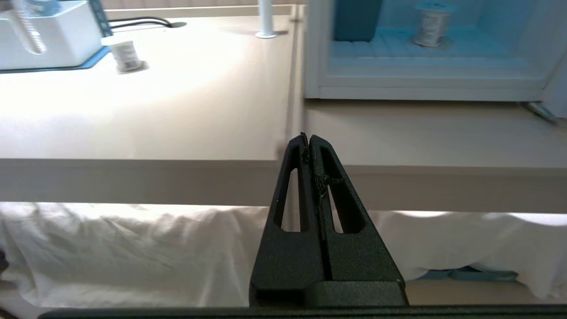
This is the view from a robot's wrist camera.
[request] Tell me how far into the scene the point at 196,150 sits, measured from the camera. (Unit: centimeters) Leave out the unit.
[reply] 39.1
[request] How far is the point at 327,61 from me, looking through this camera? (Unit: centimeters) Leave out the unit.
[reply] 42.1
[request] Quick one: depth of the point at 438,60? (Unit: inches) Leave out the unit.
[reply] 18.0
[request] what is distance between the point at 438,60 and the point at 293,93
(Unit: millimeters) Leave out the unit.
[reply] 240
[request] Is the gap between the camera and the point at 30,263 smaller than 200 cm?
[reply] Yes
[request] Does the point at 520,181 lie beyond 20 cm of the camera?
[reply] Yes
